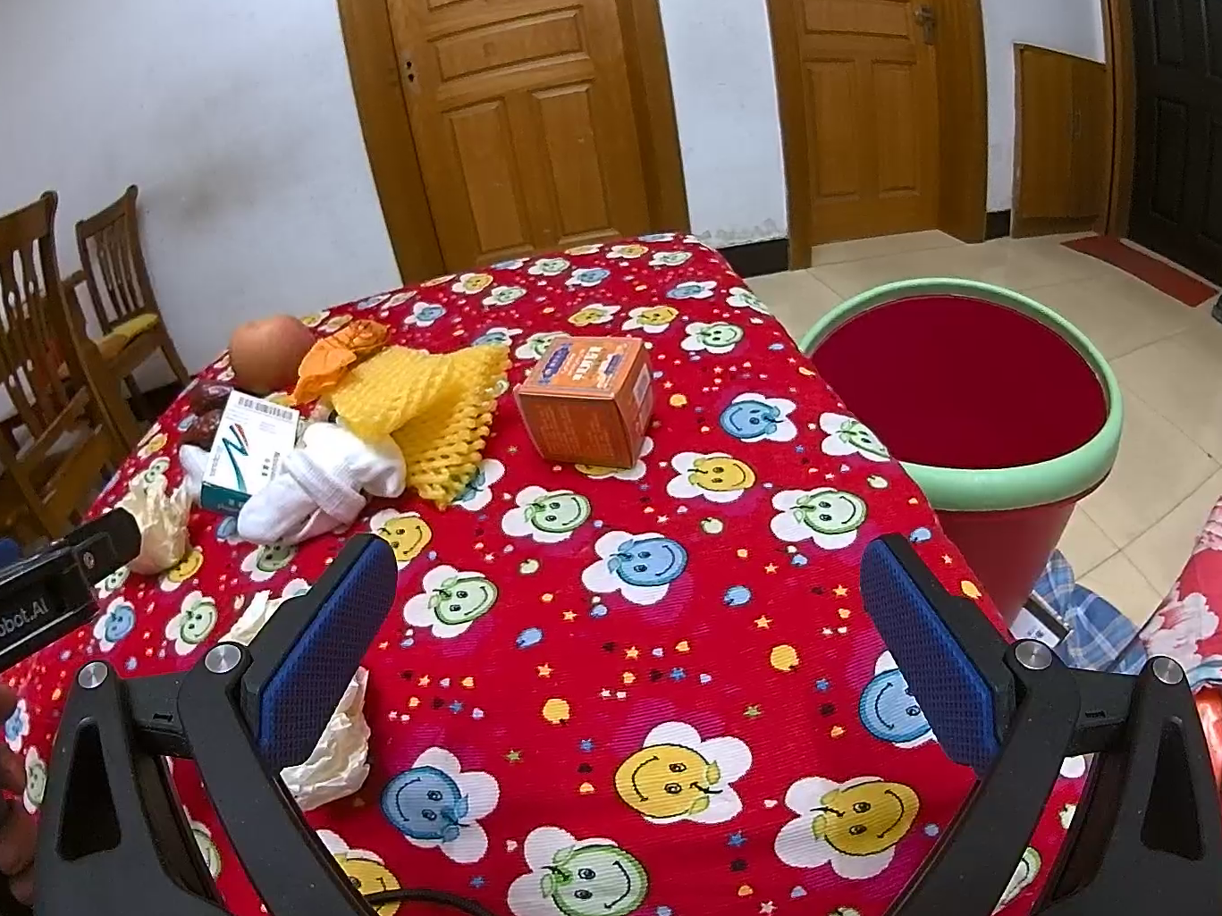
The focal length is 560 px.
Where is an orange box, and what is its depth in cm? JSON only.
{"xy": [586, 401], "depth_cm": 23.5}
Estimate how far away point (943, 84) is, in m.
1.81
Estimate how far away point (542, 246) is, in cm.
197.7
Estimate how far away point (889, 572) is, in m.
0.09
